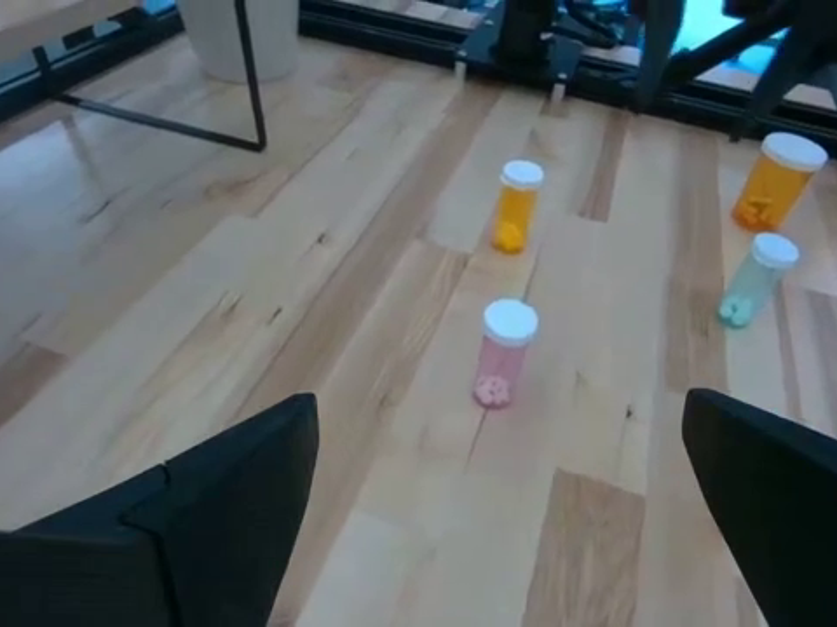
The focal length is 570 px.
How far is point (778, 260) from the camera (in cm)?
33.2
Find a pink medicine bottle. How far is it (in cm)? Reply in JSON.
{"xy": [510, 321], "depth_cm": 27.2}
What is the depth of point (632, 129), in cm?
56.3
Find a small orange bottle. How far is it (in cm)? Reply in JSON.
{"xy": [522, 175], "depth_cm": 36.8}
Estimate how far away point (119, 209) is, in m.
0.40
